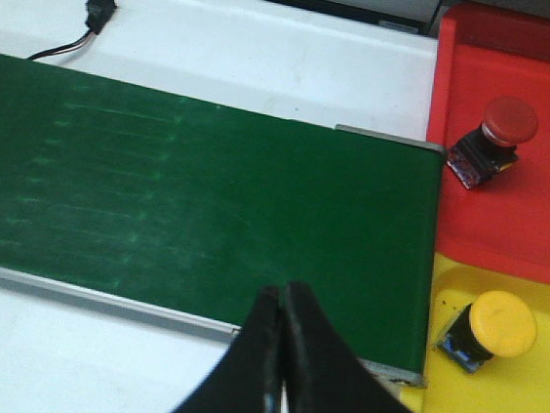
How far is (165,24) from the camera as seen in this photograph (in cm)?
45.2

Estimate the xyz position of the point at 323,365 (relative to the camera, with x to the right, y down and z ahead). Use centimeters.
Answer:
(0.8, 2.6, 7.8)

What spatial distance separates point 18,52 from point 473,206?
1.356ft

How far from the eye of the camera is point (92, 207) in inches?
11.84

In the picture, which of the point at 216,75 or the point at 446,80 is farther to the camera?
the point at 216,75

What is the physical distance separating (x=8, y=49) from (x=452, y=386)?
455 mm

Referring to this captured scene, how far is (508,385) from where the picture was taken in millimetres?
331

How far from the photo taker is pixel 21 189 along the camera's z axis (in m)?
0.304

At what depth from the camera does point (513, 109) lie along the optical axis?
13.06 inches

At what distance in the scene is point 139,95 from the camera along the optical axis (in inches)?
13.15

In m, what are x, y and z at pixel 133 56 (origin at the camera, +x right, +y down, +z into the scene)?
(-0.128, -0.136, 0.435)

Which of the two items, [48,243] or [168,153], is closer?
[48,243]

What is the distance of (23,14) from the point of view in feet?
1.473

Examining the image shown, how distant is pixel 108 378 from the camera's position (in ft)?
1.076

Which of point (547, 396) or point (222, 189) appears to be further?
point (547, 396)

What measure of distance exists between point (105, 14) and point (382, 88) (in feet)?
0.868

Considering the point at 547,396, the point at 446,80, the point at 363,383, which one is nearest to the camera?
the point at 363,383

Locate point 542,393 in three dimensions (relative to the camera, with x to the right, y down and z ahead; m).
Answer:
(0.181, 0.127, 0.330)

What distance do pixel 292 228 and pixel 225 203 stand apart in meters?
0.045

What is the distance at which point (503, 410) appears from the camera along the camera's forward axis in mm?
325

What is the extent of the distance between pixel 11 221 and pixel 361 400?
0.937 feet

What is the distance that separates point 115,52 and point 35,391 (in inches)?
11.18

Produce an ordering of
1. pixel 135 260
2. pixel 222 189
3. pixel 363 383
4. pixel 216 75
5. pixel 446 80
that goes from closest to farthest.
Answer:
pixel 363 383 → pixel 135 260 → pixel 222 189 → pixel 446 80 → pixel 216 75
